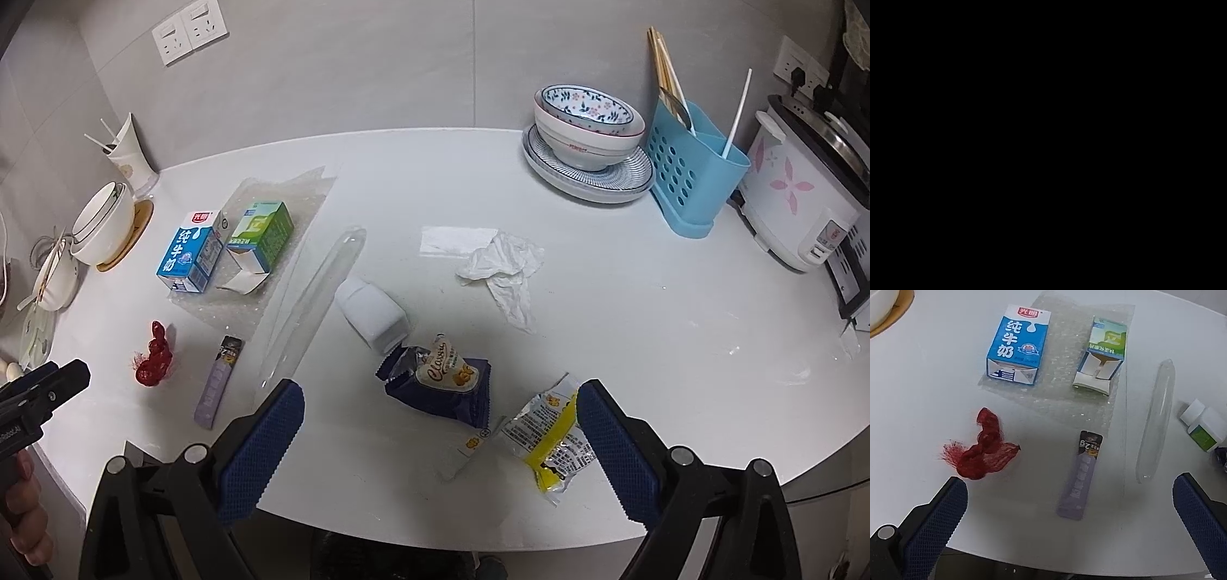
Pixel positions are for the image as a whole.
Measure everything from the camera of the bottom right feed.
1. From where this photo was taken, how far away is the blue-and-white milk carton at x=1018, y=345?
It's 298 mm away.
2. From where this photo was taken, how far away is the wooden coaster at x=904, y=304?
It's 392 mm away.
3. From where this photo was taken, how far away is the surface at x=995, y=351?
It's 290 mm away.
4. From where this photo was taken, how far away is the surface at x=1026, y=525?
It's 259 mm away.
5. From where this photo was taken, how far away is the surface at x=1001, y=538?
It's 251 mm away.
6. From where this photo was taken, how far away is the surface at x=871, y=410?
It's 300 mm away.
